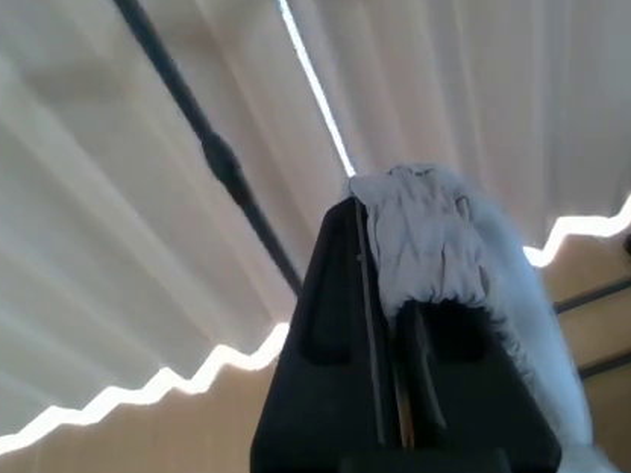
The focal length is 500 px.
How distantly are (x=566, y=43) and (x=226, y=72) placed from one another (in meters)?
0.600

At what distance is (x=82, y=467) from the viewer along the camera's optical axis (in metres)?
1.375

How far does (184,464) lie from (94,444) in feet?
0.985

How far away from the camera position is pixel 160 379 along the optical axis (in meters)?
1.408

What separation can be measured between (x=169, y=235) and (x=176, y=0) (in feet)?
1.550

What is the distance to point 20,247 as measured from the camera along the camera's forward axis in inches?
38.49

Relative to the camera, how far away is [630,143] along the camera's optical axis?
1063 mm

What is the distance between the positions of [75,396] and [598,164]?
4.780 ft

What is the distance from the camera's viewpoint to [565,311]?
3.798 ft

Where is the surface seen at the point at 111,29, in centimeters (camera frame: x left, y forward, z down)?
(28.6, 70.4, -29.1)

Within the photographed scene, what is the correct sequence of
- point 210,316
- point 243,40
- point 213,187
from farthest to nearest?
point 210,316, point 213,187, point 243,40

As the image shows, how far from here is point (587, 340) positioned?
3.621 ft

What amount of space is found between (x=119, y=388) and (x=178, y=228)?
643mm

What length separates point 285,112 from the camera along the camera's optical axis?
865 mm

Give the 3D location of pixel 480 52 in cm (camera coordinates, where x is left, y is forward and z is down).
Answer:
(-28.6, 85.1, -32.2)

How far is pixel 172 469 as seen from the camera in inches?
50.85

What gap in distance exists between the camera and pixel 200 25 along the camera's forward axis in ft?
2.416

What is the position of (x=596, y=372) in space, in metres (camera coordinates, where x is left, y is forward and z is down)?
(-0.612, 1.055, 0.296)

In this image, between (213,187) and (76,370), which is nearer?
(213,187)

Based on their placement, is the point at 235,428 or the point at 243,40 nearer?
the point at 243,40

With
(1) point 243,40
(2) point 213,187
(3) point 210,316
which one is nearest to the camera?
(1) point 243,40

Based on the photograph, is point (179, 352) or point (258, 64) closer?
point (258, 64)

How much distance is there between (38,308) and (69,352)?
18.3 centimetres
